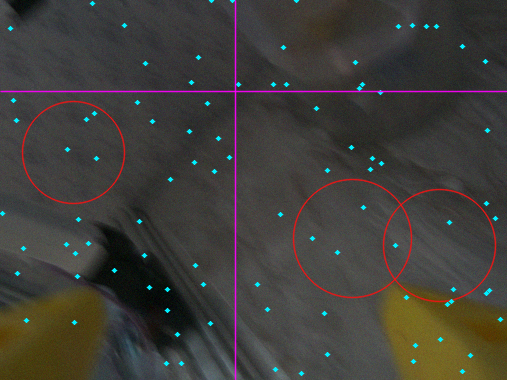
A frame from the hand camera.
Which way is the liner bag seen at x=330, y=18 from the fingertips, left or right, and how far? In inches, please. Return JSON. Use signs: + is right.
{"right_in": 3.5}
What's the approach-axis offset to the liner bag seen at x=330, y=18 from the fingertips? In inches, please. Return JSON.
{"answer_in": 11.4}
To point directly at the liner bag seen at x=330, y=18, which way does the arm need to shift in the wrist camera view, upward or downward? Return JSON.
{"answer": "up"}
